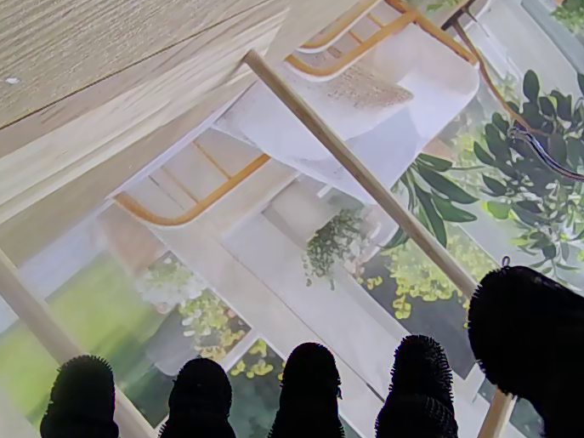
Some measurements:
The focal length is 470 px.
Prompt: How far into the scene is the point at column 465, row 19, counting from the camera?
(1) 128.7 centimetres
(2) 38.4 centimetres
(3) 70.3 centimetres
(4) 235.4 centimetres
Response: (3)

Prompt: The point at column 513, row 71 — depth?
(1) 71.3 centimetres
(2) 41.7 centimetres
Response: (1)

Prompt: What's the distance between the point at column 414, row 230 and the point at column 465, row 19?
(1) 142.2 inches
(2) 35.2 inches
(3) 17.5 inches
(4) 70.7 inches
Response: (3)

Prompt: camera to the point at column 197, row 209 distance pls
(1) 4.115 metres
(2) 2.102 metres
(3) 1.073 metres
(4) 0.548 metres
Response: (4)

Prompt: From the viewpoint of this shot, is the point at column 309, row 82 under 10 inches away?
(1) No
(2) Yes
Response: (1)

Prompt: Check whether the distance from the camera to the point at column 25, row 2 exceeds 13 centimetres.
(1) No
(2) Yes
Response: (2)

